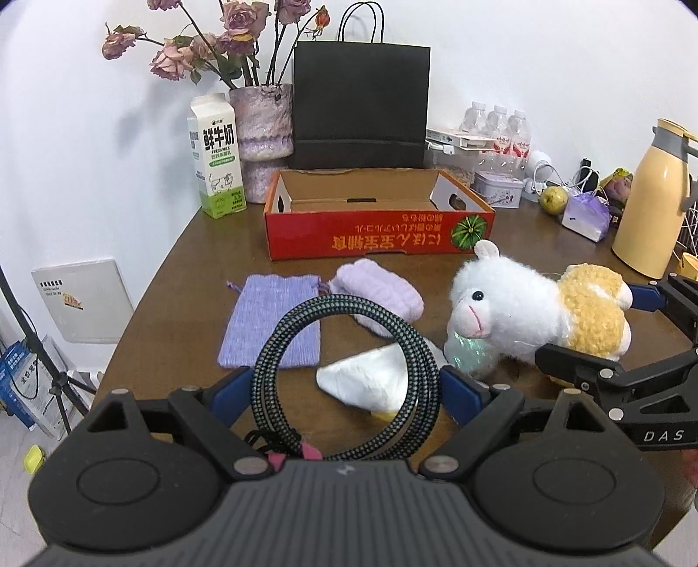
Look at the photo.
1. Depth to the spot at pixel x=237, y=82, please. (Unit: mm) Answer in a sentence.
From the viewpoint of this photo, the spot at pixel x=237, y=82 is 517 millimetres away.
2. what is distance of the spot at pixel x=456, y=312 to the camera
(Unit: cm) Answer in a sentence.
From the lens, the spot at pixel x=456, y=312 is about 17.8 centimetres away.
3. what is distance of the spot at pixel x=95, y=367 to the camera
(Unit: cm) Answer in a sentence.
Along the camera's viewing axis, the spot at pixel x=95, y=367 is 98.2 centimetres out.
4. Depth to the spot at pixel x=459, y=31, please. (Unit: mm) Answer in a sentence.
Relative to the camera, the spot at pixel x=459, y=31 sits at a depth of 522 millimetres.
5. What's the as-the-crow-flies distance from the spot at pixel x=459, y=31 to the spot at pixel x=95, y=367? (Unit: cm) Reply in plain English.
Straight-line distance, the spot at pixel x=459, y=31 to the spot at pixel x=95, y=367: 159.9 centimetres.
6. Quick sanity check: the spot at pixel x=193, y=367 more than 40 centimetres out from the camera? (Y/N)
N.
